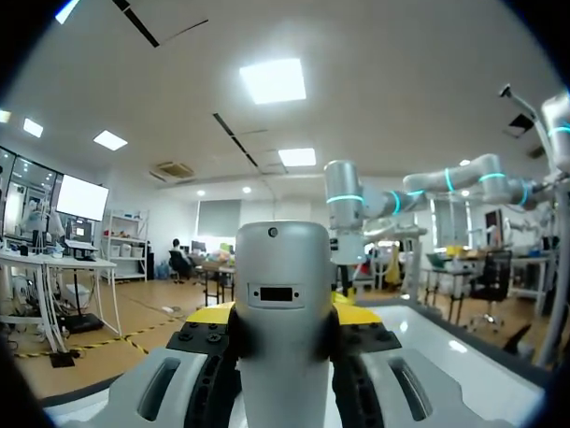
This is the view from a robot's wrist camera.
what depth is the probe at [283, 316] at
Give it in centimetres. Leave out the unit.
8
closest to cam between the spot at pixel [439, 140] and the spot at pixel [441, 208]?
spot at pixel [439, 140]
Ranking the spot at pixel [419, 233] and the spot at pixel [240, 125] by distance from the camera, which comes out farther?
spot at pixel [240, 125]
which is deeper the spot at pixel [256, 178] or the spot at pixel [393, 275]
spot at pixel [256, 178]
